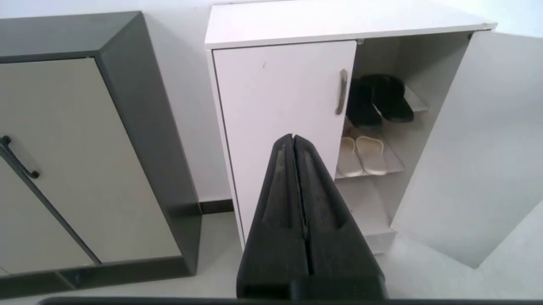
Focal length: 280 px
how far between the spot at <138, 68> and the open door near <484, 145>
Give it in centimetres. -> 78.5 centimetres
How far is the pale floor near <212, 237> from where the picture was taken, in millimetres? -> 1058 millimetres
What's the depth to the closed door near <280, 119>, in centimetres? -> 56.6 centimetres
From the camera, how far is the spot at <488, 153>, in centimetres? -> 60.2 centimetres
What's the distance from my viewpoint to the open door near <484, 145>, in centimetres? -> 59.7 centimetres
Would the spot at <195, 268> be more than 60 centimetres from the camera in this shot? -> yes
